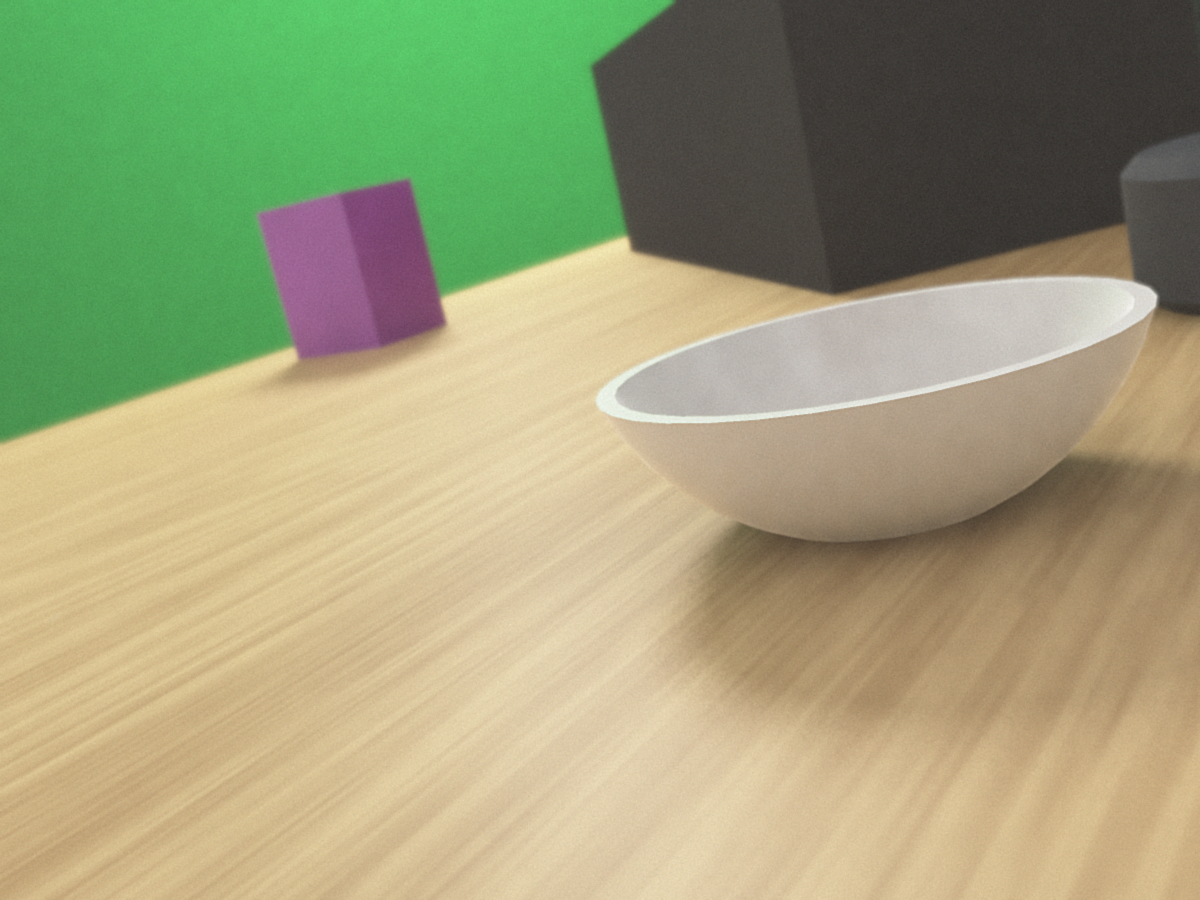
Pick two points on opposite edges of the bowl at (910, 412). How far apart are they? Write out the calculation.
Real span ~ 6.8 cm
Endpoints: (644, 462), (1129, 372)
Apparent span = sqrt((1129 - 644)**2 + (462 - 372)**2) = 493 px
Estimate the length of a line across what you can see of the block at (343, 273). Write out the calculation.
Real span ~ 7.7 cm
Endpoints: (278, 290), (429, 252)
Apparent span = sqrt((429 - 278)**2 + (290 - 252)**2) = 156 px
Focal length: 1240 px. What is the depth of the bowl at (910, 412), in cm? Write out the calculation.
Depth = focal length * real span / apparent span = 1240 * 6.8 / 493 = 17.1 cm
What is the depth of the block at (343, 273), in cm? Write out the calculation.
Depth = focal length * real span / apparent span = 1240 * 7.7 / 156 = 61.2 cm
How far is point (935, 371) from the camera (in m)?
0.222
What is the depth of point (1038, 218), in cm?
42.8
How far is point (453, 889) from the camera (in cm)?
11.6
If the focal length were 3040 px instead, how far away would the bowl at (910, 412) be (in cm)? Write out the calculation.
Depth = focal length * real span / apparent span = 3040 * 6.8 / 493 = 41.9 cm
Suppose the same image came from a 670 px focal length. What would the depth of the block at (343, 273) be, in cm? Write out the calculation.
Depth = focal length * real span / apparent span = 670 * 7.7 / 156 = 33.1 cm
